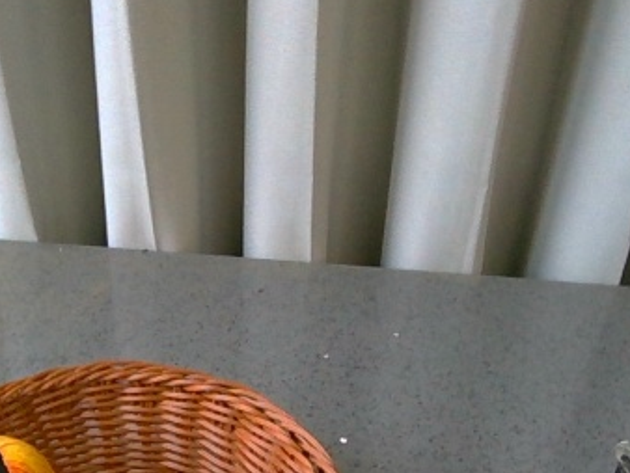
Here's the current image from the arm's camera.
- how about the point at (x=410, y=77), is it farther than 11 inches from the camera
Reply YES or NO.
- YES
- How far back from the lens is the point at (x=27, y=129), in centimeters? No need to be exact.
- Around 63 centimeters.
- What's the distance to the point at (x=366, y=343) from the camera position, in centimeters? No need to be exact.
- Roughly 58 centimeters from the viewpoint.
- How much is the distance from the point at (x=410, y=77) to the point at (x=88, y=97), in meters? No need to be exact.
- 0.28 meters or so.
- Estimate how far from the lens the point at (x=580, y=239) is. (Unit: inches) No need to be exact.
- The depth is 27 inches.
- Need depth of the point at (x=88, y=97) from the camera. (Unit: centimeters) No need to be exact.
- 66 centimeters from the camera.
